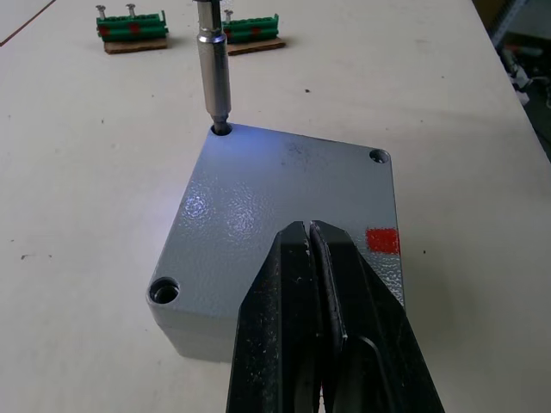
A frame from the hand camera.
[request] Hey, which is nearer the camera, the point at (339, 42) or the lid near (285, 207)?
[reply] The lid near (285, 207).
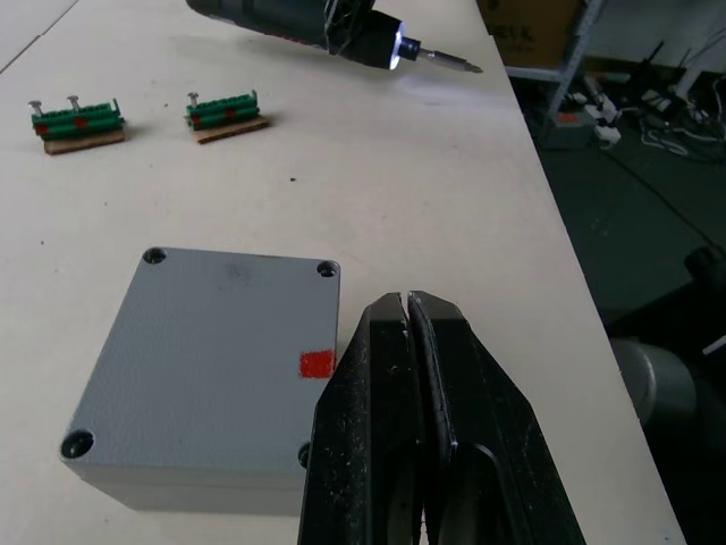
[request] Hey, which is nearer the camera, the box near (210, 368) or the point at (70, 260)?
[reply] The box near (210, 368).
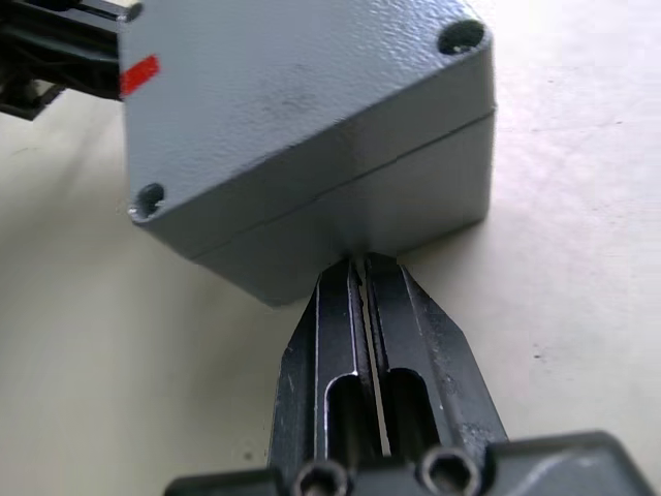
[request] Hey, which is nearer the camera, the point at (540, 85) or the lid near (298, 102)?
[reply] The lid near (298, 102).
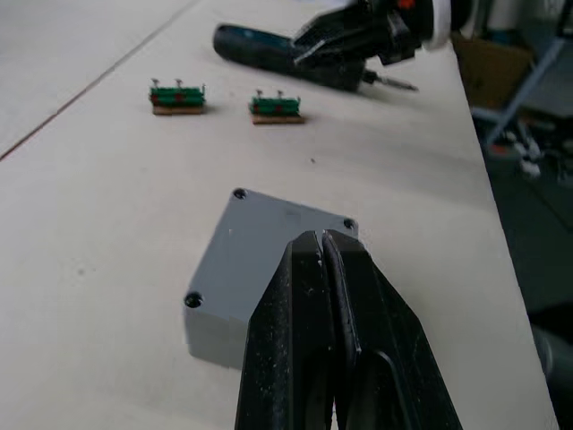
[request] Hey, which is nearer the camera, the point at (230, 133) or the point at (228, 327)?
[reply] The point at (228, 327).
